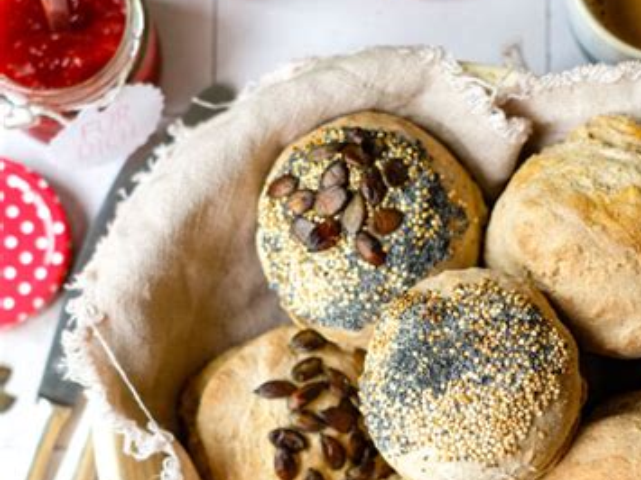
For a two-finger grasp, how wide is the pumpkin seed roll seen at 363,221?
(A) 17.2 cm
(B) 8.3 cm
B
What's the depth to the pumpkin seed roll seen at 363,221?
(A) 33.7 cm
(B) 69.7 cm
B
